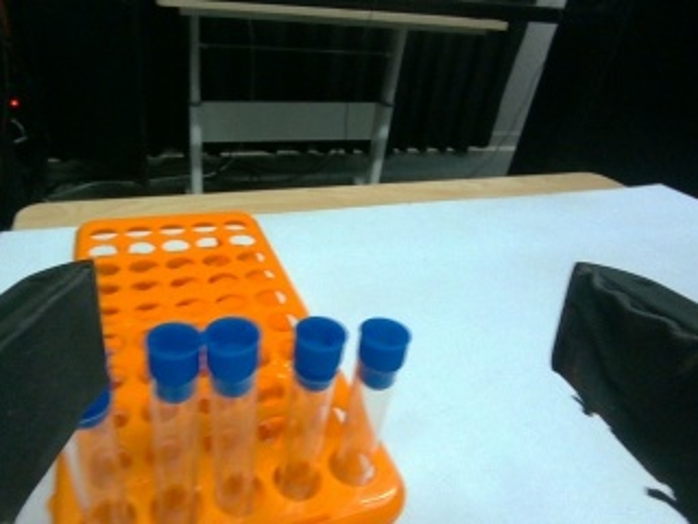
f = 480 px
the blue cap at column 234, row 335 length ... 0.022 m.
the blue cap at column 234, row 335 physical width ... 0.013 m.
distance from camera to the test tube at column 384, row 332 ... 0.155 m.
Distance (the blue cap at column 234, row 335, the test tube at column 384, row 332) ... 0.051 m.
